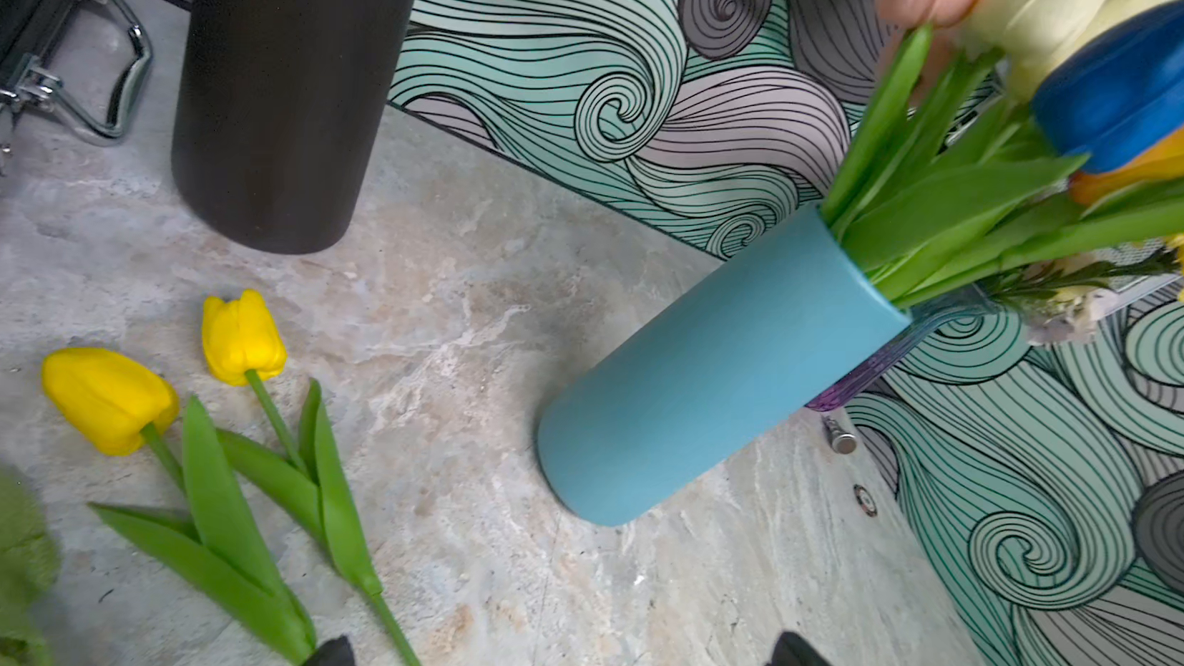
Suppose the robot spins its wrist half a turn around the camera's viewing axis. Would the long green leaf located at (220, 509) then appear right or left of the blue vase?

right

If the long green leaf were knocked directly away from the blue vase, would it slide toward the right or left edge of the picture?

left

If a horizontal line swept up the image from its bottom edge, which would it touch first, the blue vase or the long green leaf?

the long green leaf

